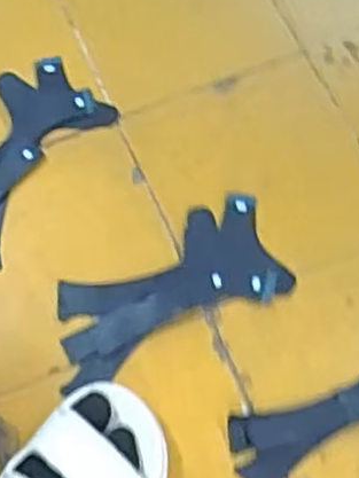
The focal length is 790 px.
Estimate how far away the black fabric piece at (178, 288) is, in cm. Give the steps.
Endpoints: (64, 388), (295, 279)
True span ≈ 21.5 cm
Span in pixels = √((295 - 64)² + (388 - 279)²) = 255 px
Depth = focal length · true span / span in pixels = 790 · 21.5 / 255 = 66.6 cm
